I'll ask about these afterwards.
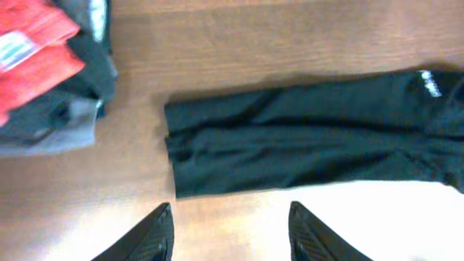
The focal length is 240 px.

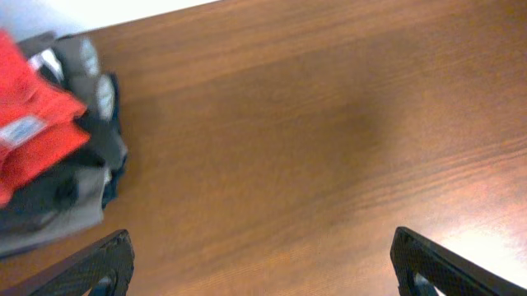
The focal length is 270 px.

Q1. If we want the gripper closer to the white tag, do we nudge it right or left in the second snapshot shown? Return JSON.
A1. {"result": "left"}

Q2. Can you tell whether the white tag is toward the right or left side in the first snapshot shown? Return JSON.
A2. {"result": "left"}

